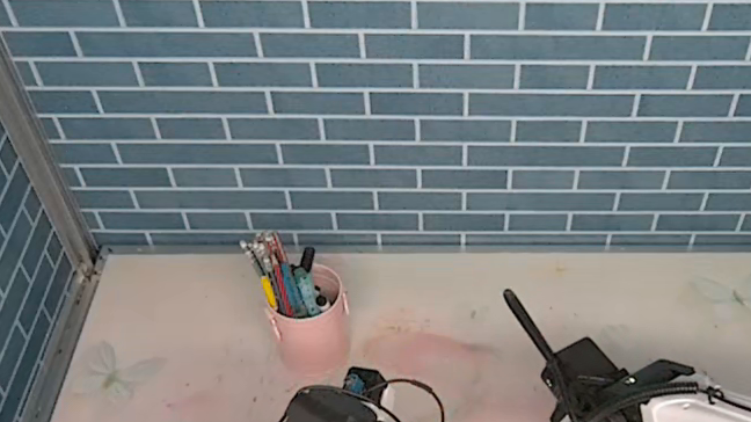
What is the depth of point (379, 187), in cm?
118.7
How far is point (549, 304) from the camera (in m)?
1.177
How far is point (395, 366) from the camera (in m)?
1.112
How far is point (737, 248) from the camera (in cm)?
128.2
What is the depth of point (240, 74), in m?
1.043
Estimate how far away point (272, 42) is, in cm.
101.5
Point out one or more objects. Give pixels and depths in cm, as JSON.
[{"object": "pink pen cup", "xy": [314, 344], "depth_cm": 106.4}]
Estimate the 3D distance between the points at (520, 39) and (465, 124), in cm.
13.7
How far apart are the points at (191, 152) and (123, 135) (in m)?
0.087
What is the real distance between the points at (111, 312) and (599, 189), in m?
0.696
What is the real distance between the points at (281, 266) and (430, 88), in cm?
28.9
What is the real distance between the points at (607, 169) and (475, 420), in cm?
39.0
